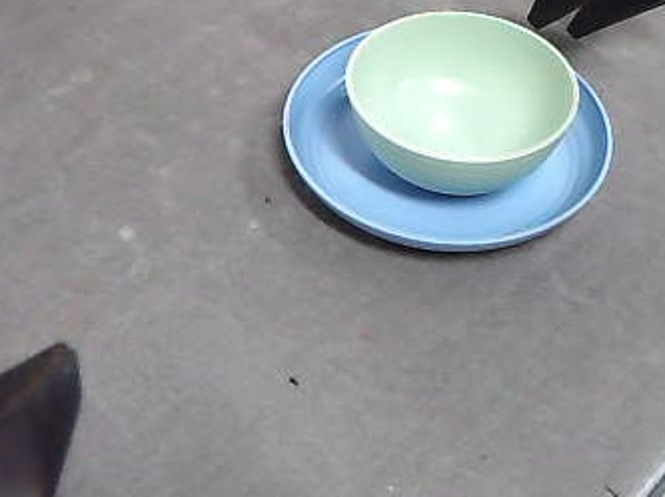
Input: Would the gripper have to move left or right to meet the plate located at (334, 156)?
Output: Left.
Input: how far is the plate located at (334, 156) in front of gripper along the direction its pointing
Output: 40.0 centimeters.
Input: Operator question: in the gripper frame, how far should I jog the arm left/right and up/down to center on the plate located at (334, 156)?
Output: 5.2 centimeters to the left; 12.4 centimeters down.
